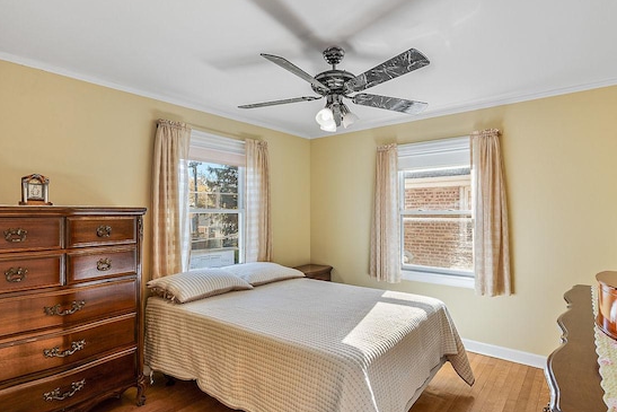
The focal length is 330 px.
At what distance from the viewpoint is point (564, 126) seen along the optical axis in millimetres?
2897

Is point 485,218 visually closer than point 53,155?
No

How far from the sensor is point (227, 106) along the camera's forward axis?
3.54 meters

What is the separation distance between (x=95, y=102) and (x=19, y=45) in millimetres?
585

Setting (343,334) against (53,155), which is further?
(53,155)

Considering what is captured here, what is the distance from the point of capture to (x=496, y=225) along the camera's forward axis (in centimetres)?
314

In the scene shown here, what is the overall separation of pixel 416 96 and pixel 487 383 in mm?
2605

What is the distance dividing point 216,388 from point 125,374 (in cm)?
75

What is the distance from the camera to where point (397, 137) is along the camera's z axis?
3922mm

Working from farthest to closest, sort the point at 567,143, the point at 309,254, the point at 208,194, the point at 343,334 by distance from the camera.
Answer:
the point at 309,254
the point at 208,194
the point at 567,143
the point at 343,334

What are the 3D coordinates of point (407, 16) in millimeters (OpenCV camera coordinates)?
(561, -1062, 1892)

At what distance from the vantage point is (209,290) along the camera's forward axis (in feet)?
9.25

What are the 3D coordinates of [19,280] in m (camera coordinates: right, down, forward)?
(-1.67, 0.43, 1.97)

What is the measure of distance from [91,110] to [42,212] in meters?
1.14

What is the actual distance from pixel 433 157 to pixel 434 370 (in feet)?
7.19

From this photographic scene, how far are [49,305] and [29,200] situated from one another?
710 millimetres

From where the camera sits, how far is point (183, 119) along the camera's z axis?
3397 mm

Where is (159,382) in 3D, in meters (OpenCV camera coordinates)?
(-1.28, 1.52, 2.87)

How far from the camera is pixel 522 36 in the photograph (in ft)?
6.85

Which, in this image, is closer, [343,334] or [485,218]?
[343,334]

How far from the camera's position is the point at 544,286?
2.98 m

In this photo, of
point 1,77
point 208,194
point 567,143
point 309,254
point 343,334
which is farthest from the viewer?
point 309,254

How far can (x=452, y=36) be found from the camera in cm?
210
